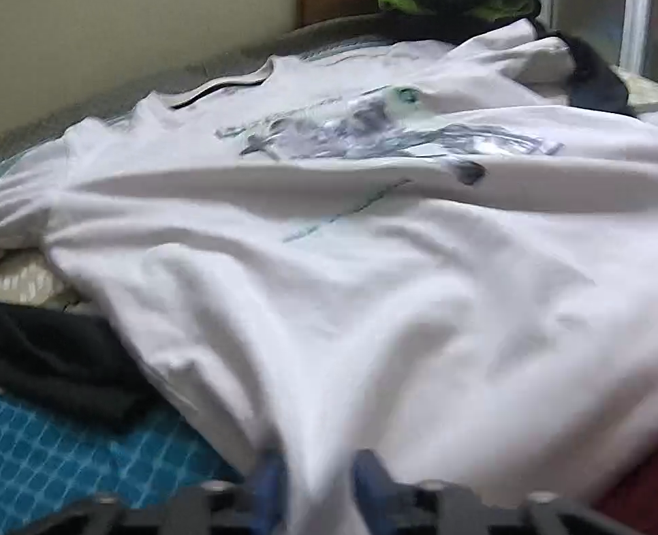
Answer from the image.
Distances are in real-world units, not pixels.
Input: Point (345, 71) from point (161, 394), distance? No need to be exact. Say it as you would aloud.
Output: forty-seven centimetres
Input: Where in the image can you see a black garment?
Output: (24, 345)
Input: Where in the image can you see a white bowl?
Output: not in the image
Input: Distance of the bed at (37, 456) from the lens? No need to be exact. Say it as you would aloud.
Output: nineteen centimetres
